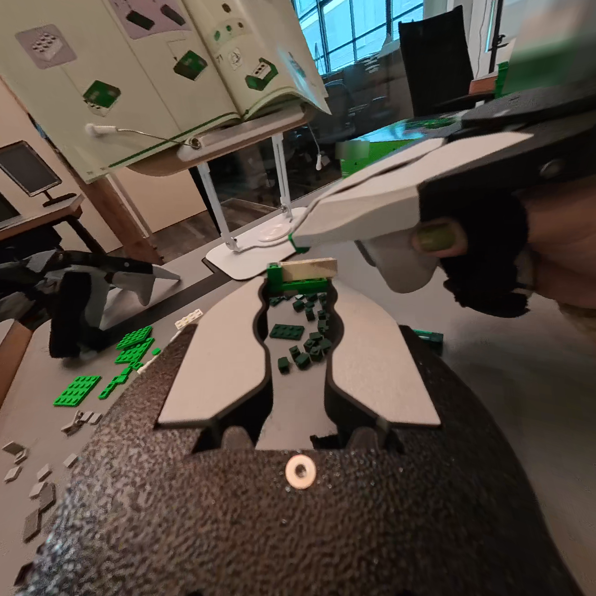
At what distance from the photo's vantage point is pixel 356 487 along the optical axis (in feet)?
0.16

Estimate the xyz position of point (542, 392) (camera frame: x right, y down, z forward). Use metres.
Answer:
(0.149, 0.057, 0.152)

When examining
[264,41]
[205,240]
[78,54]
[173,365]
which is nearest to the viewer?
[173,365]

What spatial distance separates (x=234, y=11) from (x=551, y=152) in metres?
0.37

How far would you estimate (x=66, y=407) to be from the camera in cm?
24.3

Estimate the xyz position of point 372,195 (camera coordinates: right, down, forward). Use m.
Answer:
(0.029, -0.040, 0.097)

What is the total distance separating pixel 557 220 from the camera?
95 mm

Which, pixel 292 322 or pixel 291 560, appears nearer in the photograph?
pixel 291 560

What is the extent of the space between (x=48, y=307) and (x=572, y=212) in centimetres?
260.7

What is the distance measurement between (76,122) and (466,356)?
1.273ft

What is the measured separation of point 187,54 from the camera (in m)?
0.26

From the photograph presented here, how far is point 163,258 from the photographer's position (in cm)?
231.3

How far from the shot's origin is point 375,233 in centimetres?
10.3

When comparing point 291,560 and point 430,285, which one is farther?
point 430,285

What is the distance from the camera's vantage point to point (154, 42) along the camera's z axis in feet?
0.81

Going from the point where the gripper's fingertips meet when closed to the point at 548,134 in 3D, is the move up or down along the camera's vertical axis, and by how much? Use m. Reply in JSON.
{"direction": "up", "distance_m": 0.043}

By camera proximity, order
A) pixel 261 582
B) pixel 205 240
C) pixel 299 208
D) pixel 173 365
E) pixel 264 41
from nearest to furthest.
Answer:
1. pixel 261 582
2. pixel 173 365
3. pixel 264 41
4. pixel 299 208
5. pixel 205 240

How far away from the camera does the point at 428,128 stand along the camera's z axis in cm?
46.5

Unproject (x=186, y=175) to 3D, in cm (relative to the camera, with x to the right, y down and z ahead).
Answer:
(-147.8, -162.5, 331.1)

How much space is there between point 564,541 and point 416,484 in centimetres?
12.7

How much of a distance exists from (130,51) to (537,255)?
14.60 inches

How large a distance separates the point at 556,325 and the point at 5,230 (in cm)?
169.5

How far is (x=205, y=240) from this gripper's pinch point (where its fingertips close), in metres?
2.71

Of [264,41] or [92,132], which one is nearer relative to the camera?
[92,132]

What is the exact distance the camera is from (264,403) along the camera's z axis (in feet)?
0.24

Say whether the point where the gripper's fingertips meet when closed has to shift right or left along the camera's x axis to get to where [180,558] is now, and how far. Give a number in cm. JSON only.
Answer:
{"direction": "left", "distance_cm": 1.8}

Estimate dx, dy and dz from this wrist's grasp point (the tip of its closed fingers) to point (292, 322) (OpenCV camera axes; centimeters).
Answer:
(-0.6, 3.4, 11.5)
